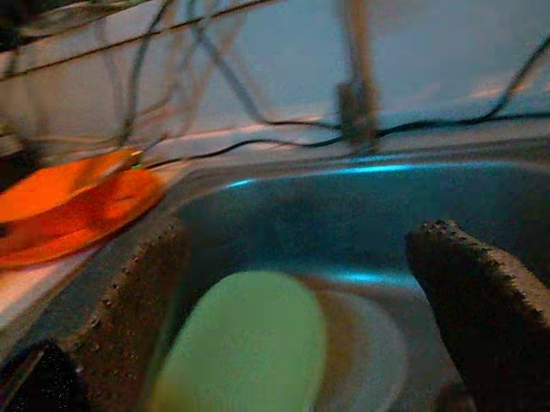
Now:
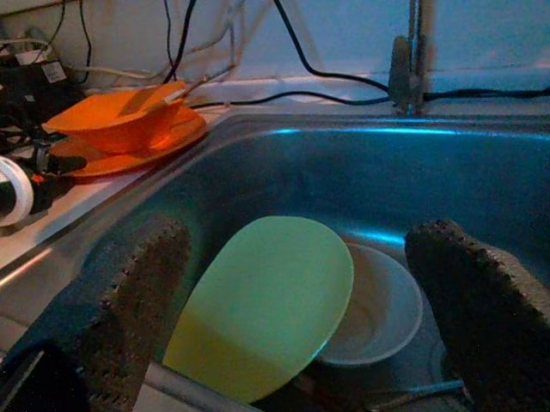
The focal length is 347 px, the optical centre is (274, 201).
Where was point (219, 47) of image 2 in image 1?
[172, 104]
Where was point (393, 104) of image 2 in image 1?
[348, 143]
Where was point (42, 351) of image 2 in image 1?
on the gripper
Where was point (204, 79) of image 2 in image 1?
[161, 137]
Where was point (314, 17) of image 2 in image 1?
[260, 69]
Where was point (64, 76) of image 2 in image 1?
[18, 148]
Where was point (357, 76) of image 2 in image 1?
[307, 121]
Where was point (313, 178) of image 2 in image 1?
[279, 225]
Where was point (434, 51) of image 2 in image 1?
[378, 90]
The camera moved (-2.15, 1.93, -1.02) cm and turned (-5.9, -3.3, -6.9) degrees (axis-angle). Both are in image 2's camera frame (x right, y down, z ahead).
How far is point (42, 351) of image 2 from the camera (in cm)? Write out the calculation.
In image 1: it moves with the camera, so can't triangulate
Depth by eye ≈ 5.3 cm
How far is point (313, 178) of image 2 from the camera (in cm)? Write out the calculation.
In image 1: (279, 225)
Lens distortion: small
Without the rotation = (279, 225) rotated by (5.9, 3.3, 6.9) degrees = (298, 191)
Shift in x = 298 − 313 = -15 px
Pixels from centre = 298 − 274 = 24 px
Depth = (focal length × move right − pixels from centre × move ahead) / shift = (347 × (-2.15) − 24 × (-1.02)) / (-15) = (-746.05 − (-24.48)) / (-15) = -721.57 / (-15) = 48.1 cm
